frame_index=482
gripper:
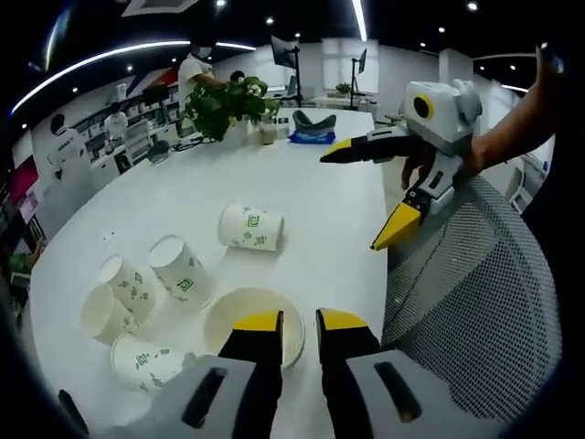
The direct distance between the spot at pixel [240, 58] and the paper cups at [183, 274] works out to two hundred sixty-seven inches.
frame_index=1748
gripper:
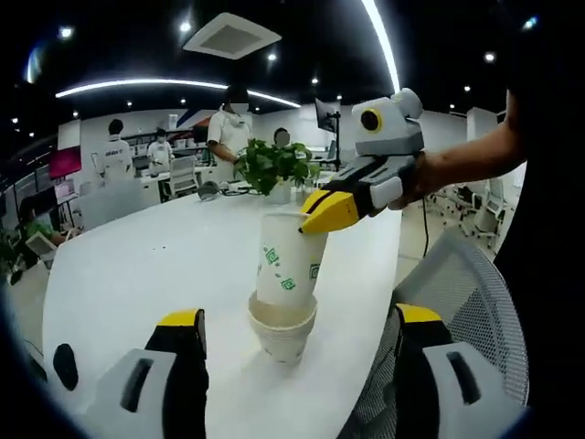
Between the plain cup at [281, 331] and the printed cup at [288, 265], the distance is three inches.
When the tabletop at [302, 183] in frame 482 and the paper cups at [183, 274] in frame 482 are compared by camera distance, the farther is the tabletop.
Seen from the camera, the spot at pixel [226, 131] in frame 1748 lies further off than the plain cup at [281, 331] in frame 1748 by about fifty inches.
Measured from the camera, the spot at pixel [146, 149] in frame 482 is eighty-three inches away.
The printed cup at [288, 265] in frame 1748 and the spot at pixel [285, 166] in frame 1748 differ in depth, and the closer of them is the printed cup at [288, 265] in frame 1748.
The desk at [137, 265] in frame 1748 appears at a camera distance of fifteen inches.
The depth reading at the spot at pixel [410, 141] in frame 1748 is six inches.
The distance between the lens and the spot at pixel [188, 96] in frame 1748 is one hundred fifty-seven inches.
